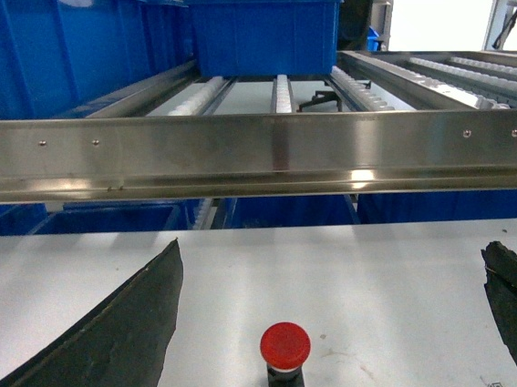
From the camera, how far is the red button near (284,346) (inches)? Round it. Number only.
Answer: 11
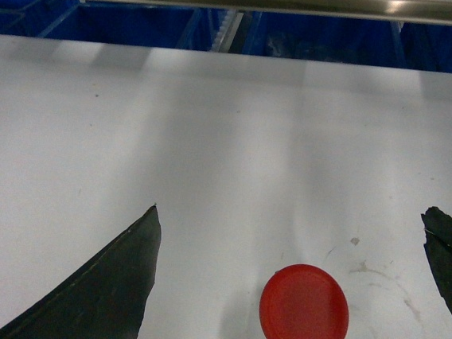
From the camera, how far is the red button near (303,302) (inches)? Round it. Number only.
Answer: 5
